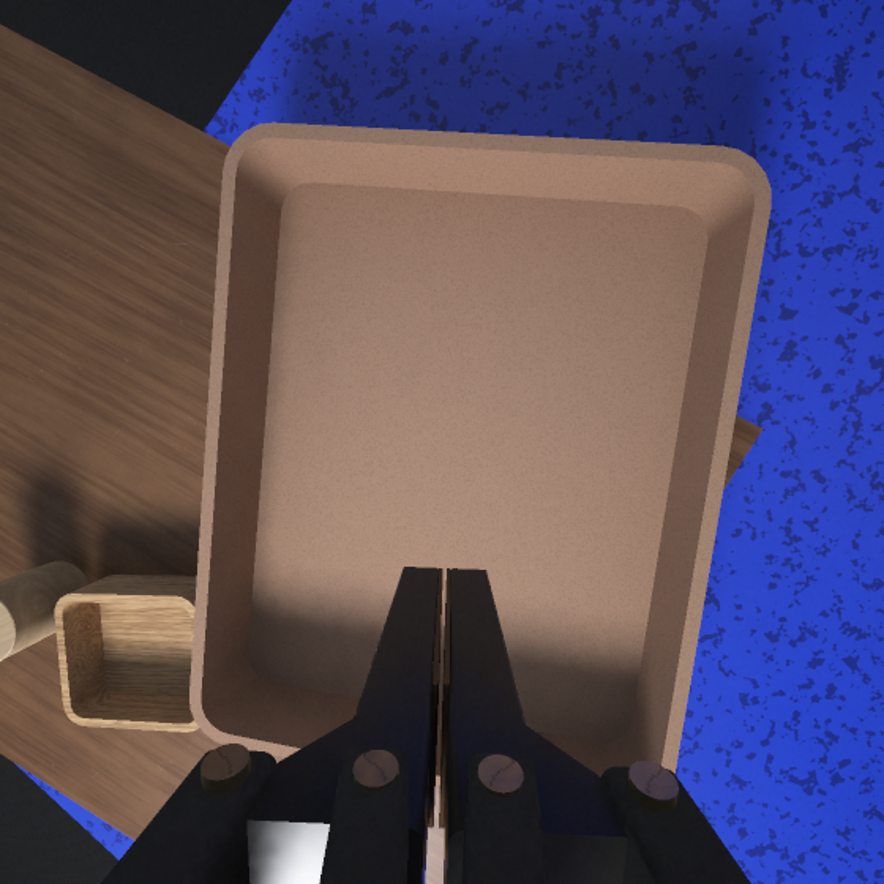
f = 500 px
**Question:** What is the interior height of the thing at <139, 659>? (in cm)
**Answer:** 2.7

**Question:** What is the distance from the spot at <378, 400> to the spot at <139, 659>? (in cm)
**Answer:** 23.2

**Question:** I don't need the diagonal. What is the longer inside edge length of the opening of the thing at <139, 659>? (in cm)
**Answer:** 8.2

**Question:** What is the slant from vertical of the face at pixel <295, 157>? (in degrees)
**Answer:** 0

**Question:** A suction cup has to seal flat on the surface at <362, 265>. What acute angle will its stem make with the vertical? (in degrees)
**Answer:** 0

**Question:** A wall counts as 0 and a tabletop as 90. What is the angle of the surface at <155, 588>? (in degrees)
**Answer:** 1

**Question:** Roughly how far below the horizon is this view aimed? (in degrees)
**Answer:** 81

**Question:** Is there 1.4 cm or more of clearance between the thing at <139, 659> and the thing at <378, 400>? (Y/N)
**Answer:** N

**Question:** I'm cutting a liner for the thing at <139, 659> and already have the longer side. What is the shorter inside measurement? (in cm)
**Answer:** 7.2

